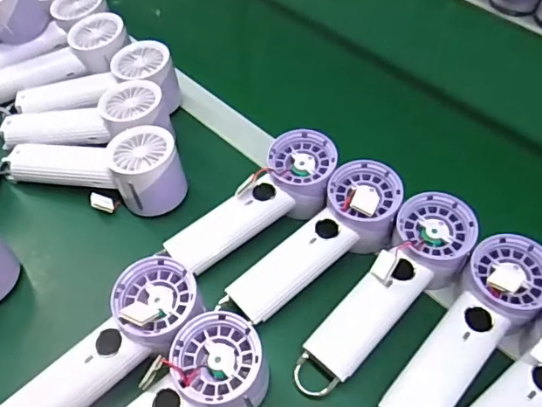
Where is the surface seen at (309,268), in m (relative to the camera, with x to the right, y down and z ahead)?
(0.033, 0.055, 0.442)

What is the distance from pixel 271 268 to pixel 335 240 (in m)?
0.06

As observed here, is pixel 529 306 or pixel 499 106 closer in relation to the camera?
pixel 529 306

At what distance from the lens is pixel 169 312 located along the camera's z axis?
38.3 centimetres

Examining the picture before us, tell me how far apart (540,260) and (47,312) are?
0.41 meters

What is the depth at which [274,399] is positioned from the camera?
1.304 feet

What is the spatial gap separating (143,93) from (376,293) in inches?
11.77

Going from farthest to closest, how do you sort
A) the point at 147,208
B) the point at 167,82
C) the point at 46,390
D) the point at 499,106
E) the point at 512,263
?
1. the point at 499,106
2. the point at 167,82
3. the point at 147,208
4. the point at 512,263
5. the point at 46,390

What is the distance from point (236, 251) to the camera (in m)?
0.47

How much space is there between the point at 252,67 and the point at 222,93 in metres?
0.07

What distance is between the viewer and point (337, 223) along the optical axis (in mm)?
449

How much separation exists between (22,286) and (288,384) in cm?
24.8

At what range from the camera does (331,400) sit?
39.5 centimetres

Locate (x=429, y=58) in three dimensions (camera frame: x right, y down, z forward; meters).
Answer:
(0.271, -0.247, 0.894)

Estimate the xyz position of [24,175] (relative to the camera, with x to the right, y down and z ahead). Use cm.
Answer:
(-24.5, -2.8, 50.8)

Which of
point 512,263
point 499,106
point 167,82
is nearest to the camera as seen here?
point 512,263

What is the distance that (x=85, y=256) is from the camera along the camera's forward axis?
482 millimetres

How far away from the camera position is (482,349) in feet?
1.31

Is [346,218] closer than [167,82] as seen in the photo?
Yes

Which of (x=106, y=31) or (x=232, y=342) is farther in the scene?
(x=106, y=31)

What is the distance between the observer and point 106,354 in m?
0.38

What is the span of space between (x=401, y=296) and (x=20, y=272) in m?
0.33

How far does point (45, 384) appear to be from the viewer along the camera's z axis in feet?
1.20
